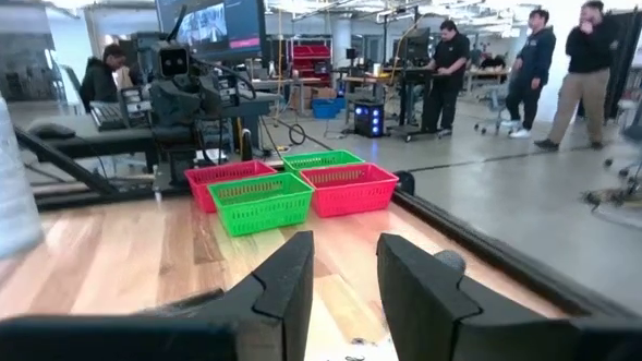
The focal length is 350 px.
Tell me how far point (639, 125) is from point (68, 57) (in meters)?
6.202

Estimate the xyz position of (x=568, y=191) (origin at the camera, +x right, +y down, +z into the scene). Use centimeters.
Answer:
(227.0, 10.0, 327.2)

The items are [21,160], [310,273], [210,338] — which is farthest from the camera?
[21,160]

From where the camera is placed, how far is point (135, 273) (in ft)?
1.450

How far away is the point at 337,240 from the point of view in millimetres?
527

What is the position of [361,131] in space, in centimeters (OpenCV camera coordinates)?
(61.6, -74.9, 544.4)

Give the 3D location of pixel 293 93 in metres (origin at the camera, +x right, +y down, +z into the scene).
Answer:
(-0.440, -1.406, 5.723)

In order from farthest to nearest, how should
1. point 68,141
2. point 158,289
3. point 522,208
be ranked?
point 522,208, point 68,141, point 158,289

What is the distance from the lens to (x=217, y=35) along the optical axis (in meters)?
1.131

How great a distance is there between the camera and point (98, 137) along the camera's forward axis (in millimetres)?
941

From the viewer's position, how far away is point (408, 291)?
0.080 m

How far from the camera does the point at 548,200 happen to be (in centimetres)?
311.0

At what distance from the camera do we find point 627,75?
540.1cm

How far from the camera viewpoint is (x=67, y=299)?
391 mm

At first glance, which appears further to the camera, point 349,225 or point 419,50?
point 419,50

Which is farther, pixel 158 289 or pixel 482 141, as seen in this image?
pixel 482 141

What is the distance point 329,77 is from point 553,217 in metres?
3.601

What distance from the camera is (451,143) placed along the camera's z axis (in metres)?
5.099

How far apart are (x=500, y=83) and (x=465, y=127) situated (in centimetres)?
82.2

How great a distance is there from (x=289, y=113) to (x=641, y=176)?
14.668 ft

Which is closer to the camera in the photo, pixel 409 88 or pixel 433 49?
pixel 433 49

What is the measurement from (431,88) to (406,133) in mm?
731

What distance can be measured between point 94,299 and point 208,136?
15.68 inches
